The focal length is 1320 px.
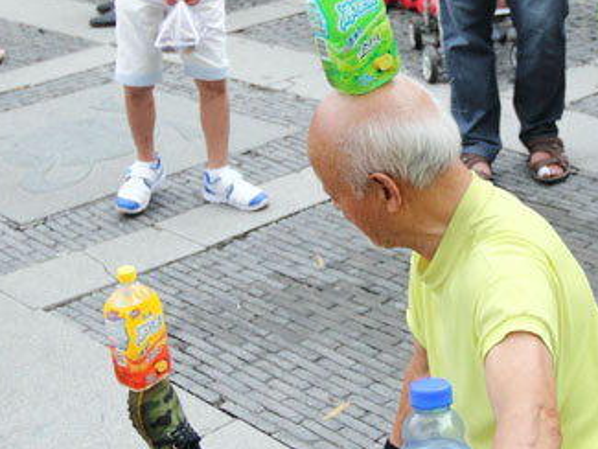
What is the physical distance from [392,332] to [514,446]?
7.39 ft

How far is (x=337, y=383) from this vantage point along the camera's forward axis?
3.94 metres

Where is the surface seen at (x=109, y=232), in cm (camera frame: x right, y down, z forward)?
(-73, 3, 522)

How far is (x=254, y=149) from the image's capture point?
5.99 metres

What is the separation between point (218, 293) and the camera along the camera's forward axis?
4.62 metres

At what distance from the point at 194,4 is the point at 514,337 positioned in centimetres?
328

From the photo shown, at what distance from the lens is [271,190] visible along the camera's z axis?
217 inches

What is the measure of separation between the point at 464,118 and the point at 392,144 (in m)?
3.18

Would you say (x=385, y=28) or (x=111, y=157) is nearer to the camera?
(x=385, y=28)

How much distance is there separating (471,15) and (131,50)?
4.46 ft

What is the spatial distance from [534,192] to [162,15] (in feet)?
5.32

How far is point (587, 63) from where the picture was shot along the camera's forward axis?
268 inches

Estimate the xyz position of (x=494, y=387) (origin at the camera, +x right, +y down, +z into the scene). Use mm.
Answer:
(304, 254, 2038)

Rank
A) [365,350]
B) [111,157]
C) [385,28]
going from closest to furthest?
[385,28] → [365,350] → [111,157]

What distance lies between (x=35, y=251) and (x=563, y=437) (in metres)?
3.06

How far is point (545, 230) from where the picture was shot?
2.37 m

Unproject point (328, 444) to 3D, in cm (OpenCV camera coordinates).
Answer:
(8, 60, 362)

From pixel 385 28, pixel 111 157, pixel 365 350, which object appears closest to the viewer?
pixel 385 28

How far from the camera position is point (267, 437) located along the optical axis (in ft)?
12.1

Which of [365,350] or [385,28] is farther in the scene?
[365,350]

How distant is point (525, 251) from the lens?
2.24m

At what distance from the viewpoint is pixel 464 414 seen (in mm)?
2515
